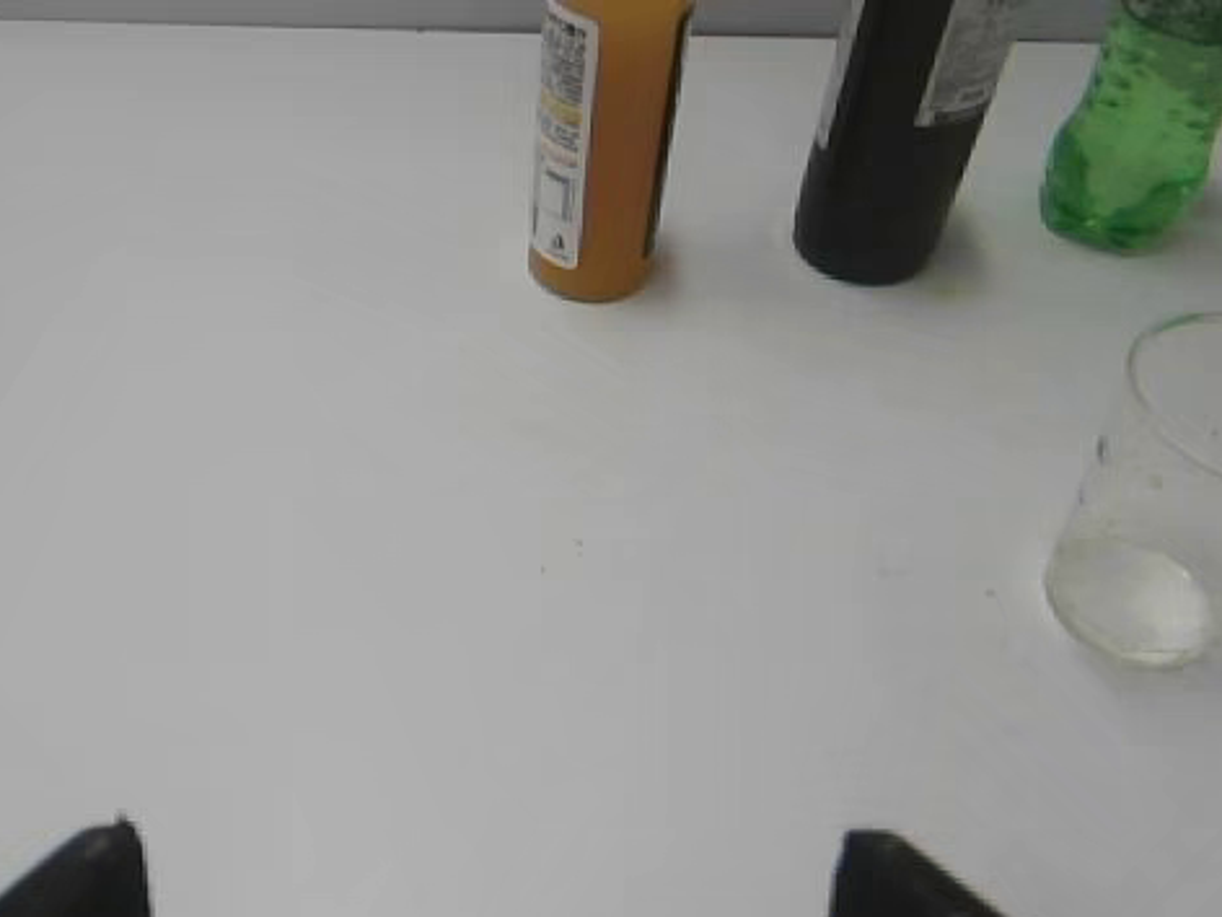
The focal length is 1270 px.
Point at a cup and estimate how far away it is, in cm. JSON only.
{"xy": [1168, 563], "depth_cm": 35.3}
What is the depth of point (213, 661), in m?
0.37
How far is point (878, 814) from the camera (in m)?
0.34
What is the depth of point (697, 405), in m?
0.45
